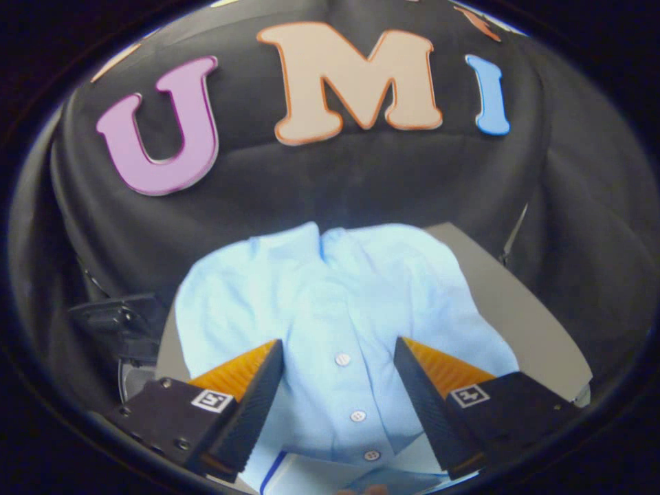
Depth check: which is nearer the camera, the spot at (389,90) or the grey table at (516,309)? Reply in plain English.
Comparing how far the spot at (389,90) and the grey table at (516,309) are from the camera, the nearer is the grey table at (516,309).
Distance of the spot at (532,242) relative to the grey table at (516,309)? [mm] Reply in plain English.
The Euclidean distance from the grey table at (516,309) to the spot at (532,242) measures 1005 millimeters.
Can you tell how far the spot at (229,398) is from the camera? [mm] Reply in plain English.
The camera sees the spot at (229,398) at a depth of 63 millimeters.
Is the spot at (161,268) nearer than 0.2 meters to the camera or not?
no
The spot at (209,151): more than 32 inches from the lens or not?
no
